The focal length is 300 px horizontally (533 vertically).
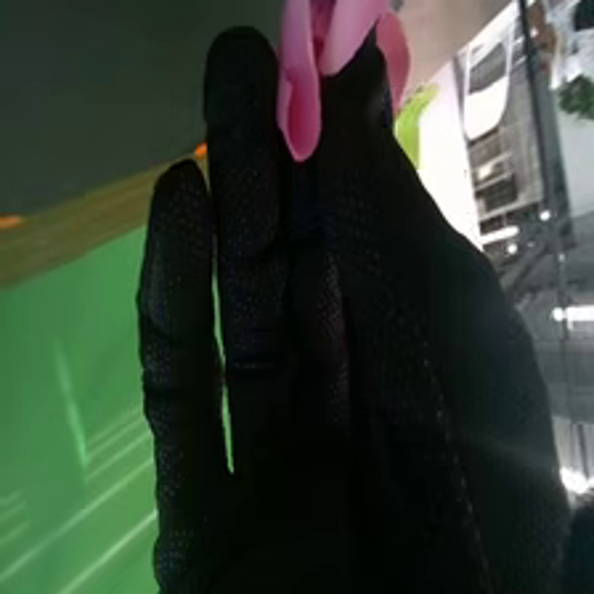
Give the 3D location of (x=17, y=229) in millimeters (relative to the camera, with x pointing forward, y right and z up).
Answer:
(232, -221, 29)

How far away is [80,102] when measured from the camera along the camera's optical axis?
0.171 metres

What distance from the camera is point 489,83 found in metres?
2.170

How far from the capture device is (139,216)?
0.320 meters

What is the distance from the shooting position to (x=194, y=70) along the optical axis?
20.0 centimetres

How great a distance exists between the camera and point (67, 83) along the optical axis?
16.0 cm

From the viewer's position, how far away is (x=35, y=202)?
0.214m

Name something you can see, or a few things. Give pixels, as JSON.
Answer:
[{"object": "pink flower", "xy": [300, 118]}]

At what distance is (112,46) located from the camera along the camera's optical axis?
157 mm

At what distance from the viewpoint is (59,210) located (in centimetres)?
24.0
